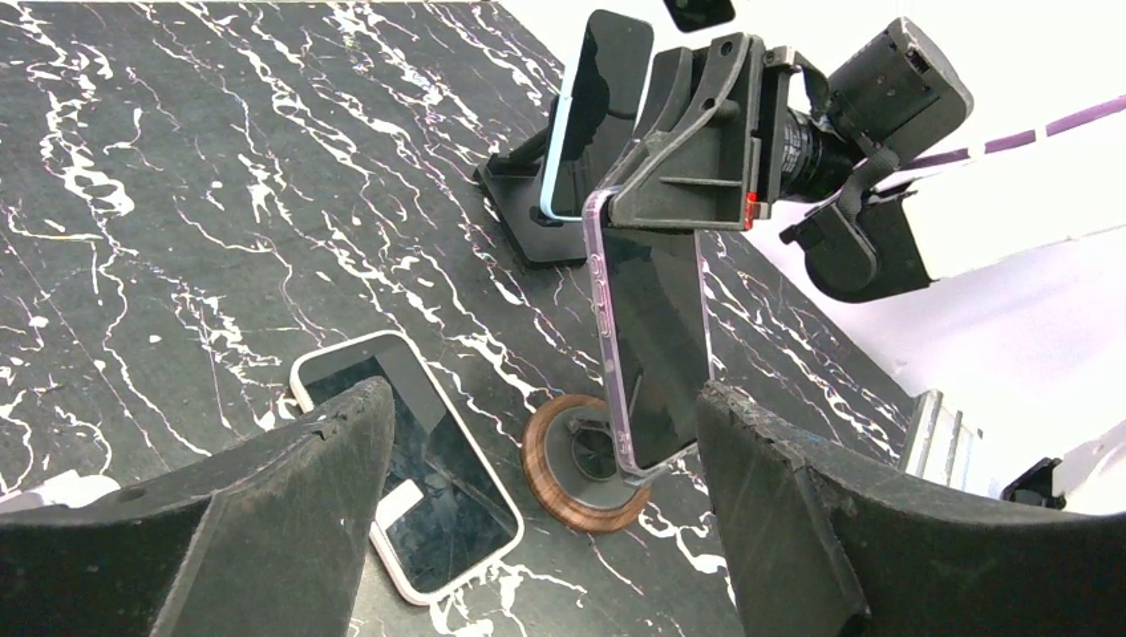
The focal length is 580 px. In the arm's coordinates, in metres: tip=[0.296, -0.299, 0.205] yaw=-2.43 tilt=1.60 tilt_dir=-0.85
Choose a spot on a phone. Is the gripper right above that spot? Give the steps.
Phone: pixel (448, 527)
Going straight down, the gripper lands at: (369, 593)
Error right in the picture ≈ 0.031 m
Error up in the picture ≈ 0.035 m
Picture right, in the arm's axes = (cos(yaw), sin(yaw)) = (cos(-2.43), sin(-2.43)) = (-0.757, -0.653)
Picture up, in the arm's axes = (-sin(yaw), cos(yaw)) = (0.653, -0.757)
Move = error right × picture right + error up × picture up = 0.031 × (-0.757, -0.653) + 0.035 × (0.653, -0.757) = (-0.001, -0.047) m
New position = tip + move = (0.296, -0.299) + (-0.001, -0.047) = (0.295, -0.346) m
Length of the move = √((-0.001)² + (-0.047)²) = 0.047 m
Lined up (within 0.02 m)? 0.047 ≥ 0.02, so no
